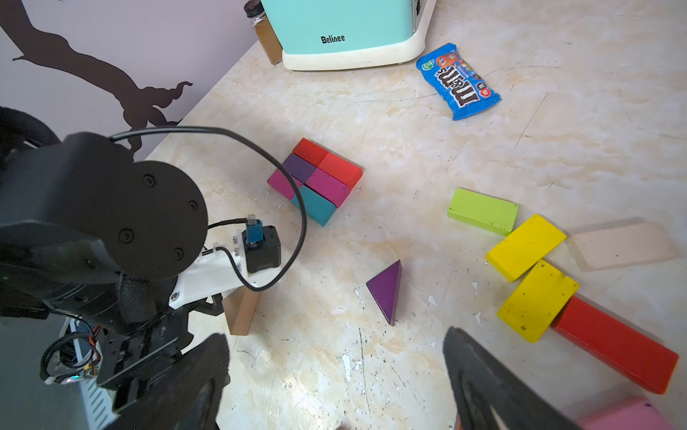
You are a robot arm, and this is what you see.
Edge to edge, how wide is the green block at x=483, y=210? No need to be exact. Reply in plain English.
3 centimetres wide.
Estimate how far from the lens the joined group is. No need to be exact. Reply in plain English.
Looks like 34 centimetres.
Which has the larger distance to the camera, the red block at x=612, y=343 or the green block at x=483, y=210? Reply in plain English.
Probably the green block.
